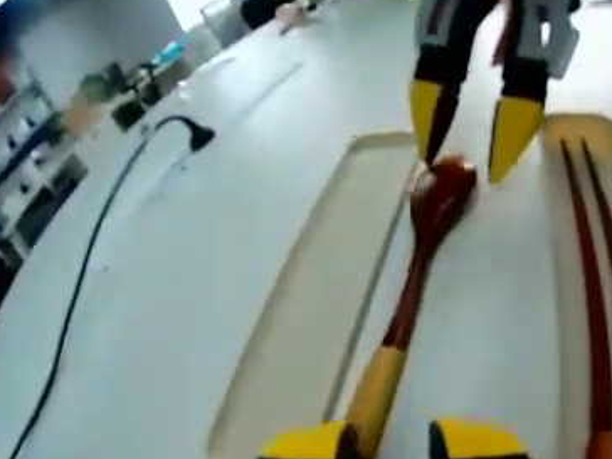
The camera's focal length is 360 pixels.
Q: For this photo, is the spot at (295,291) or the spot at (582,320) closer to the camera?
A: spot at (582,320)
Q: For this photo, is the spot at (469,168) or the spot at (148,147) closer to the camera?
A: spot at (469,168)
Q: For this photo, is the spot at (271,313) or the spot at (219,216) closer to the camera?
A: spot at (271,313)
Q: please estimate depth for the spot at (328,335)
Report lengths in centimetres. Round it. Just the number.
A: 16
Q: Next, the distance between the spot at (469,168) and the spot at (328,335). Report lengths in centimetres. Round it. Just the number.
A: 12
